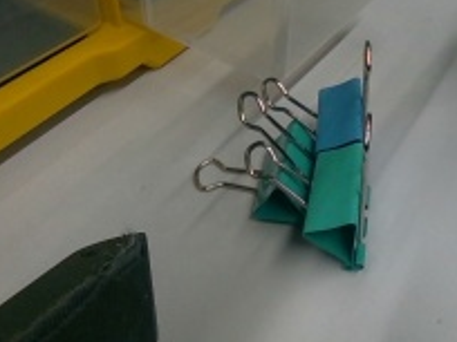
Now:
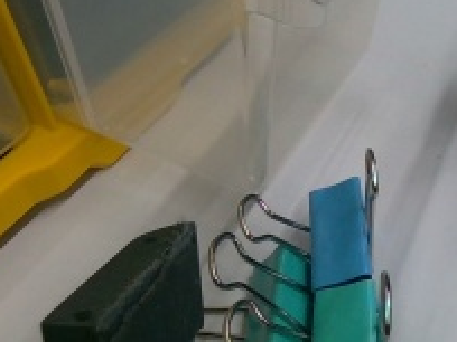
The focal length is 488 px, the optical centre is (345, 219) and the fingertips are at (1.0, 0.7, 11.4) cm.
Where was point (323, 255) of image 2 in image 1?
[326, 130]
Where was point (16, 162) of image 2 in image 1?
[89, 45]
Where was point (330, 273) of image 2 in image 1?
[330, 141]
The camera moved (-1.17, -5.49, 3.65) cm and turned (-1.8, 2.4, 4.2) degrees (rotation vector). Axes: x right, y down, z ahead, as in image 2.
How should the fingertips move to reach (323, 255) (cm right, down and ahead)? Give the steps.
Same point in image 1: (326, 130)
Lens distortion: small
With the camera's turn undone = (326, 130) rotated by (1.8, -2.4, -4.2) degrees = (298, 116)
Disparity in y = 116 - 255 = -139 px
Pixels from centre = 116 - 219 = -103 px
Depth = (focal length * move down - pixels from centre * move ahead) / disparity = (488 * (-5.49) - (-103) * 3.65) / (-139) = (-2679.12 - (-375.95)) / (-139) = -2303.17 / (-139) = 16.6 cm
Right of the camera = (x - centre x) * depth / focal length = (323 - 345) * 16.6 / 488 = -0.7 cm
Down from the camera = (y - centre y) * depth / focal length = (255 - 219) * 16.6 / 488 = 1.2 cm
From the fingertips = (right, down, depth) - fingertips = (-0.7, 1.2, 16.6) - (1.0, 0.7, 11.4) = (-1.7, 0.5, 5.2) cm
Would closing now pinch that exact spot? no
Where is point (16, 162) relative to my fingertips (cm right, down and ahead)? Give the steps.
Same point in image 1: (89, 45)
Lens distortion: small
With the camera's turn undone = (89, 45) rotated by (1.8, -2.4, -4.2) degrees = (46, 44)
Disparity in y = 44 - 162 = -118 px
Pixels from centre = 44 - 219 = -175 px
Depth = (focal length * move down - pixels from centre * move ahead) / disparity = (488 * (-5.49) - (-175) * 3.65) / (-118) = (-2679.12 - (-638.75)) / (-118) = -2040.37 / (-118) = 17.3 cm
Right of the camera ≈ -11.8 cm
Down from the camera ≈ -2.1 cm
From the fingertips = (right, down, depth) - fingertips = (-11.8, -2.1, 17.3) - (1.0, 0.7, 11.4) = (-12.8, -2.8, 5.9) cm
Would closing now pinch that exact spot? no
